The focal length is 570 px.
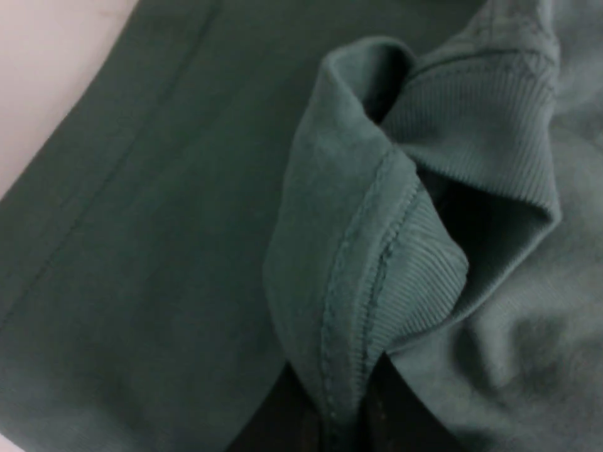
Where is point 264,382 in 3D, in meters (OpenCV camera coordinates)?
(-0.011, 0.046, 0.165)

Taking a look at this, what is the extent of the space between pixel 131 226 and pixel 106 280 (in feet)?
0.059

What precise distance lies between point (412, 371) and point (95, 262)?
0.331 feet

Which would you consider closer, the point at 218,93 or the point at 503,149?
the point at 503,149

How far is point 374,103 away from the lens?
5.95 inches

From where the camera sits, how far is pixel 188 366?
171 millimetres

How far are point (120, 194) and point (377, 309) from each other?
10.7cm

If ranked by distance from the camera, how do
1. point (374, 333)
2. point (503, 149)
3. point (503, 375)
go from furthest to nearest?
point (503, 375) > point (503, 149) > point (374, 333)

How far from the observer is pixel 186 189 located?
18.0cm

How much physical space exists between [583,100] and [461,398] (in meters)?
0.096

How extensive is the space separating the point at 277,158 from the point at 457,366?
0.271 feet

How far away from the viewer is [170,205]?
180mm

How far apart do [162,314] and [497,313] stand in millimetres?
100

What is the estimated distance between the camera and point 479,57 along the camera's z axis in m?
0.131

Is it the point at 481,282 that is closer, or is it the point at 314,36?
the point at 481,282

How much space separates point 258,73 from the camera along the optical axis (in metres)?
0.184

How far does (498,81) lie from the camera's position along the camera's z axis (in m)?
0.127

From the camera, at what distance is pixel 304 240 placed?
0.109 meters

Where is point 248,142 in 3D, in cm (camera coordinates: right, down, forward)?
(-1.7, -2.6, 18.0)

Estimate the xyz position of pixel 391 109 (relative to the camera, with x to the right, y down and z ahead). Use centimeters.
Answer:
(2.4, -3.1, 15.2)

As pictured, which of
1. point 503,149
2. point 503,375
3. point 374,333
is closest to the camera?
point 374,333

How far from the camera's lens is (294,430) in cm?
8.1

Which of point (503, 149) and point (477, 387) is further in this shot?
point (477, 387)
